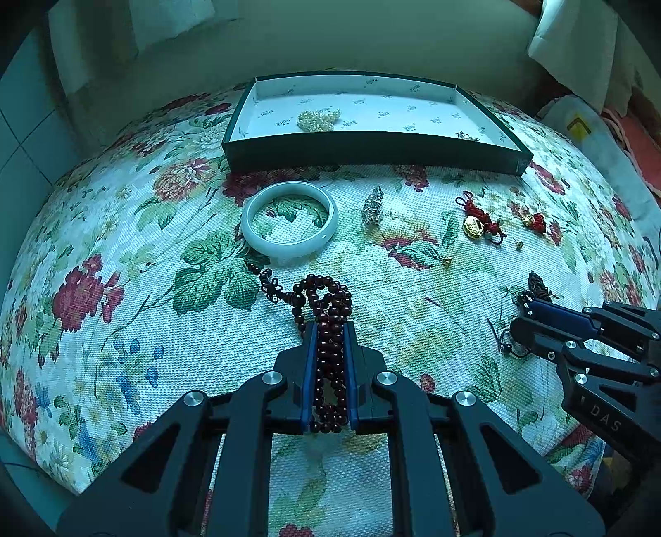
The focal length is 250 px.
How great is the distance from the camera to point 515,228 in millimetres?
188

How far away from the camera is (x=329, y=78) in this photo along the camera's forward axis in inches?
12.05

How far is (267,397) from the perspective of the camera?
7.1 cm

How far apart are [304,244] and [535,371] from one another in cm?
18.4

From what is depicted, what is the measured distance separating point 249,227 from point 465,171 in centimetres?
21.8

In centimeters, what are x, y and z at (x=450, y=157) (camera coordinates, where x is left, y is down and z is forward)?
(-11.8, -10.8, 21.6)

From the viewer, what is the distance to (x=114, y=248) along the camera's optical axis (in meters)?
0.169

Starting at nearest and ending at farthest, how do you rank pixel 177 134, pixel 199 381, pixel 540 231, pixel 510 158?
pixel 199 381 → pixel 540 231 → pixel 510 158 → pixel 177 134

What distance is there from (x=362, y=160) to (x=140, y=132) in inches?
16.95

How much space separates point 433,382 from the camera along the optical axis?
0.124 m

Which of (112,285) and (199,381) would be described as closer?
(199,381)

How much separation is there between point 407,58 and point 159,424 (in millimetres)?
737

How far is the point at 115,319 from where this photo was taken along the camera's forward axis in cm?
13.6

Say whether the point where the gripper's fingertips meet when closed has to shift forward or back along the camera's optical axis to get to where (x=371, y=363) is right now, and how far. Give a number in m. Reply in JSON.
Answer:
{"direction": "back", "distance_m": 0.041}

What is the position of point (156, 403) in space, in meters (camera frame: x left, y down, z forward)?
(0.105, 0.082, 0.110)

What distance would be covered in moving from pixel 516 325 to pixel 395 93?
0.373 meters

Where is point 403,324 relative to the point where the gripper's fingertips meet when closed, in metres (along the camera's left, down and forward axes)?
(-0.043, -0.001, 0.013)

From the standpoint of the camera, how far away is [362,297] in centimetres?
15.2

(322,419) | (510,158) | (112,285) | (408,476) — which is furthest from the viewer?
(510,158)

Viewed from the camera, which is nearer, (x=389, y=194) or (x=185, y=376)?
(x=185, y=376)

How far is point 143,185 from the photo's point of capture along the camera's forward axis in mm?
211

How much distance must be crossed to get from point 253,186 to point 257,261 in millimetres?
77

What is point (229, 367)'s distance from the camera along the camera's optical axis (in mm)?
127

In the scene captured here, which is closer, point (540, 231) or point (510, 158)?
point (540, 231)

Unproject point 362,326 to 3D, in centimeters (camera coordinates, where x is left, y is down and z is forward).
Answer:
(-1.9, 3.4, 14.2)

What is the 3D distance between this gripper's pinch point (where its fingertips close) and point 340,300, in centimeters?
1.8

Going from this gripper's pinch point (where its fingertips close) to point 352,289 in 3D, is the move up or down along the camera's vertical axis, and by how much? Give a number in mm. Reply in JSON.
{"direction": "up", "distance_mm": 21}
